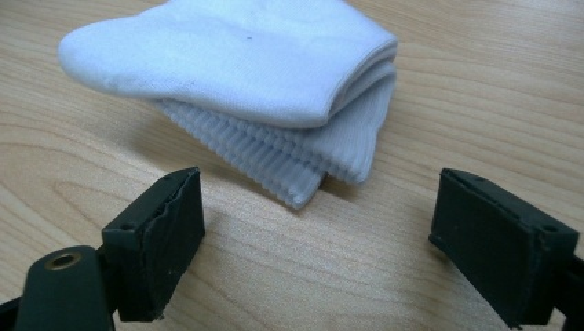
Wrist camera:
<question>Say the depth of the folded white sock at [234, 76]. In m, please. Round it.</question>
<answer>0.09m</answer>
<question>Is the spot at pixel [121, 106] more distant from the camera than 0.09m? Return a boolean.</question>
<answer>true</answer>
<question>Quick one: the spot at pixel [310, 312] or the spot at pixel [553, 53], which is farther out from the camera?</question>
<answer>the spot at pixel [553, 53]</answer>
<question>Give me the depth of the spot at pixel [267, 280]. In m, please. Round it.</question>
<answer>0.09m</answer>
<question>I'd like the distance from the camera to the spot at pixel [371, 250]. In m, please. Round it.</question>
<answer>0.10m</answer>
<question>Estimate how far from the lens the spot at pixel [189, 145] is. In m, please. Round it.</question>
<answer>0.12m</answer>
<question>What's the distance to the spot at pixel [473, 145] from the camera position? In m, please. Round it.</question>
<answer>0.12m</answer>
